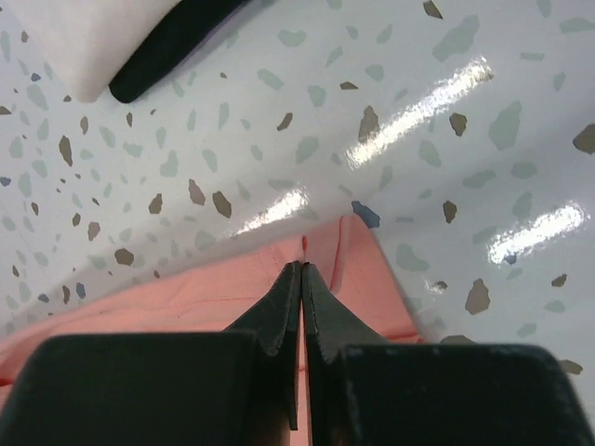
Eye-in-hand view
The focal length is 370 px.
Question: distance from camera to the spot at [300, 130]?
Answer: I'd say 23 centimetres.

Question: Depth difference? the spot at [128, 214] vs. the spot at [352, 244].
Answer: It's 7 centimetres farther away.

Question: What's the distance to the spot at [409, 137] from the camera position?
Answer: Around 21 centimetres.

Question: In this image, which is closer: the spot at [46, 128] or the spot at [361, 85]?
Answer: Pretty sure it's the spot at [361, 85].

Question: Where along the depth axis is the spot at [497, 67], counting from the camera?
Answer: 19 centimetres.

